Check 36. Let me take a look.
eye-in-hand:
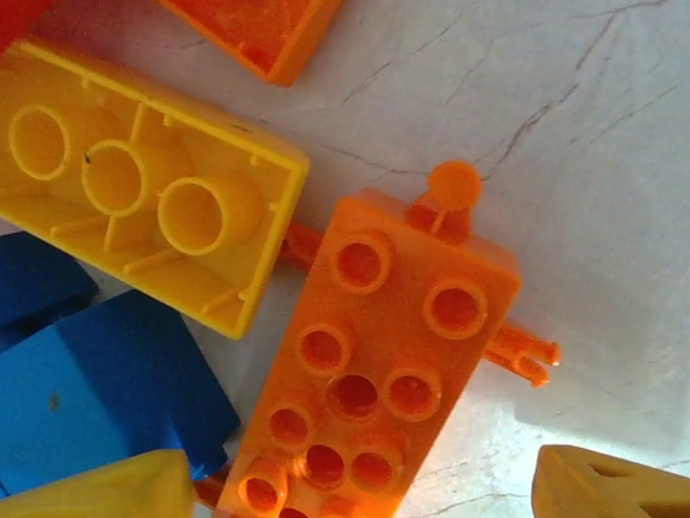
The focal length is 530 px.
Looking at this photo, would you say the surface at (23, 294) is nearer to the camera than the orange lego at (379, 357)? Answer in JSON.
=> {"result": false}
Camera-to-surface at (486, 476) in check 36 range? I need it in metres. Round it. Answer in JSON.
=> {"result_m": 0.11}
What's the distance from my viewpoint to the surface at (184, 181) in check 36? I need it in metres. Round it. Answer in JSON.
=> {"result_m": 0.09}
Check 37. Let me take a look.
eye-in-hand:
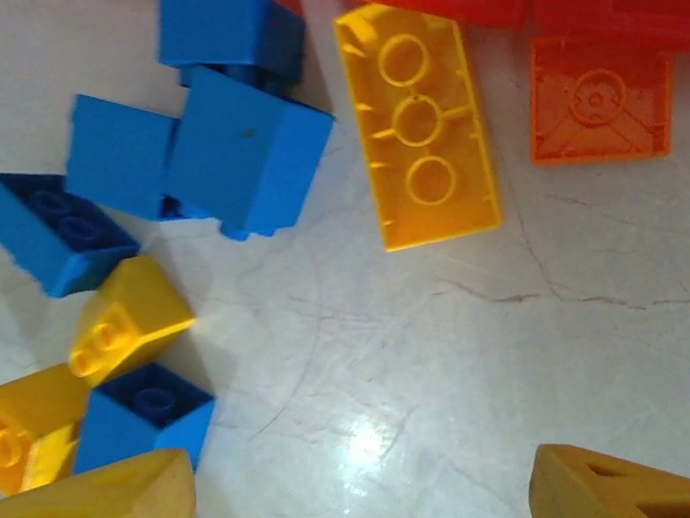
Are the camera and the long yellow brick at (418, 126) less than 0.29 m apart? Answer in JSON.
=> {"result": true}
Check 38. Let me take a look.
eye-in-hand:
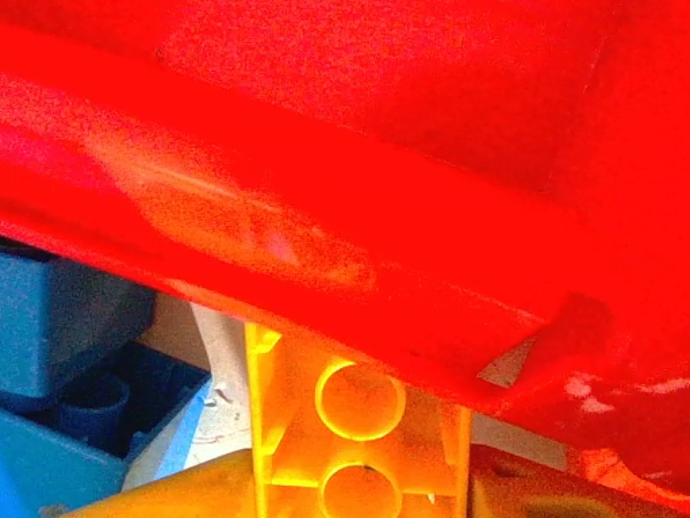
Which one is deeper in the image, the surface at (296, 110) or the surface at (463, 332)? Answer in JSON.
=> {"result": "surface at (296, 110)"}
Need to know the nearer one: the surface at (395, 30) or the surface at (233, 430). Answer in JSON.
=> {"result": "surface at (395, 30)"}
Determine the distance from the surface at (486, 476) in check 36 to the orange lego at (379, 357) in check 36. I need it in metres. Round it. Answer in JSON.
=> {"result_m": 0.04}
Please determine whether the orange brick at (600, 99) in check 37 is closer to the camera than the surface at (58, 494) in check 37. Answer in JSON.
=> {"result": false}
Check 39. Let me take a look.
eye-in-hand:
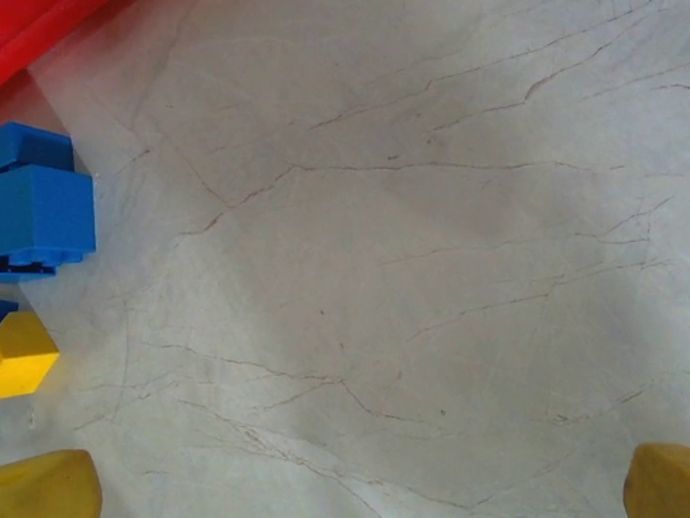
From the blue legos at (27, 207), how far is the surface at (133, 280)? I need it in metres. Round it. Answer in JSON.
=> {"result_m": 0.06}
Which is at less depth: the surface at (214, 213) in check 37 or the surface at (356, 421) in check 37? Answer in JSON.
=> {"result": "surface at (214, 213) in check 37"}
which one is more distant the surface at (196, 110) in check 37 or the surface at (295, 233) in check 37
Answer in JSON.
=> {"result": "surface at (295, 233) in check 37"}
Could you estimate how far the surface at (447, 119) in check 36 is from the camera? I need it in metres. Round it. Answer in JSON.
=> {"result_m": 0.10}
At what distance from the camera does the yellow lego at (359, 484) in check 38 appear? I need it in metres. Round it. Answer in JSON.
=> {"result_m": 0.08}
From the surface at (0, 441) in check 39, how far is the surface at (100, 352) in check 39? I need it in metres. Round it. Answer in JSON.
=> {"result_m": 0.10}
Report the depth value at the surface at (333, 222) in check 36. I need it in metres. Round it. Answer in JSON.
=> {"result_m": 0.09}
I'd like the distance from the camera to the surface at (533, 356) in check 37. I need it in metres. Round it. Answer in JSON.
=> {"result_m": 0.16}
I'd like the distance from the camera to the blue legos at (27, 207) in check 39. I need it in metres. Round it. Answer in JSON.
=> {"result_m": 0.24}
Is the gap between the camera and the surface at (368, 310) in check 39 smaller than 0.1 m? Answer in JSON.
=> {"result": false}
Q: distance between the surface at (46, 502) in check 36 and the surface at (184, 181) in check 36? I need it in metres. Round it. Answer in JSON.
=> {"result_m": 0.05}
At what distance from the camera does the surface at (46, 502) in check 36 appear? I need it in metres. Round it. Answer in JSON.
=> {"result_m": 0.07}
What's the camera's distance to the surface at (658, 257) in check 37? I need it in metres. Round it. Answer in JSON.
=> {"result_m": 0.14}
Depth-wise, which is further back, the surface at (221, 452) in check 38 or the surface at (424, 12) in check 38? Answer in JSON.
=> {"result": "surface at (221, 452) in check 38"}
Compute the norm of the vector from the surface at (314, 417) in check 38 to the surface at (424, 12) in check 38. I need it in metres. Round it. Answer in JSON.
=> {"result_m": 0.06}
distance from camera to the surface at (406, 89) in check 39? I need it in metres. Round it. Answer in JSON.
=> {"result_m": 0.19}
